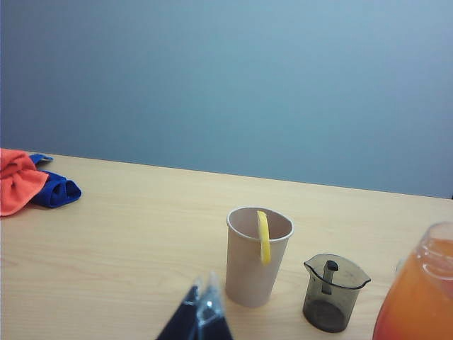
Question: Sideways adjustment for the yellow lemon slice near (263, 236)?
Answer: It comes to 38mm to the right.

Question: Could you tell me how far to the left or right the off-white paper cup near (258, 258) is from the fingers?
Answer: It's 35mm to the right.

Question: How far forward of the tool tip is the off-white paper cup near (258, 258), along the tool axis?
Answer: 187mm more.

Question: How far forward, along the gripper's axis, is the yellow lemon slice near (263, 236) from the tips of the jaws?
Answer: The yellow lemon slice near (263, 236): 176mm.

